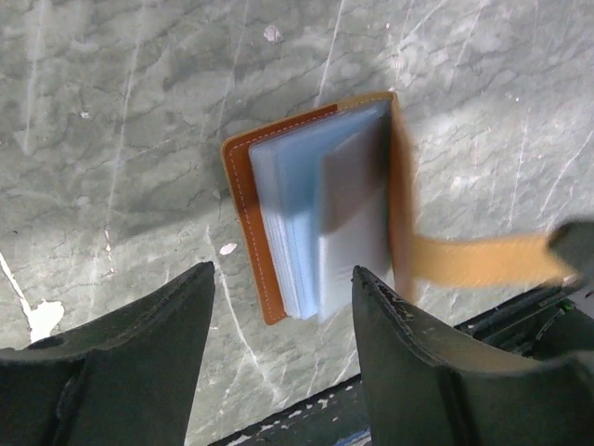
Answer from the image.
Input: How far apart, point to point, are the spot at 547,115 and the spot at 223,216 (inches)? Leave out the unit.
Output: 9
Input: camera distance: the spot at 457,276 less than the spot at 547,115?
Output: yes
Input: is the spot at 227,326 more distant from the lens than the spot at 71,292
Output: yes
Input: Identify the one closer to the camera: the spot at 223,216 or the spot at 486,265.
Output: spot at 486,265
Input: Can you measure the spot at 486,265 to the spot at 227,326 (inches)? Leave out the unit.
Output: 5
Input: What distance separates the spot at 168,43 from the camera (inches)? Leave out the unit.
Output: 6
